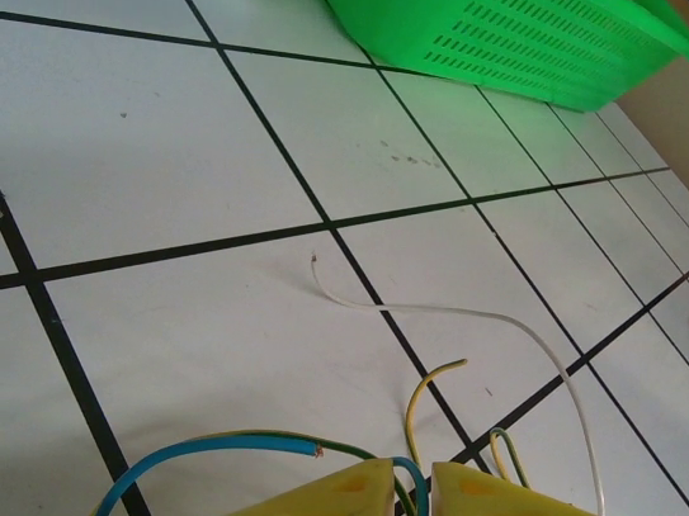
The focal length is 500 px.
measured depth of the green basket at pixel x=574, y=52: 34.3 cm
the green basket in-plane fingertip correction: 11.4 cm right and 7.5 cm up
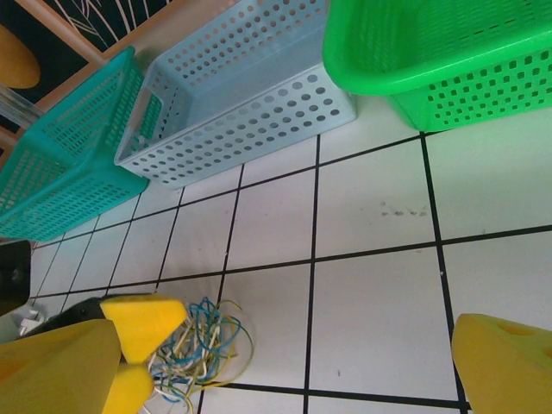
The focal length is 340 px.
measured depth of the bright green plastic basket at pixel x=454, y=62: 18.3 cm
the bright green plastic basket at pixel x=454, y=62 in-plane fingertip correction: 9.5 cm right and 6.3 cm up
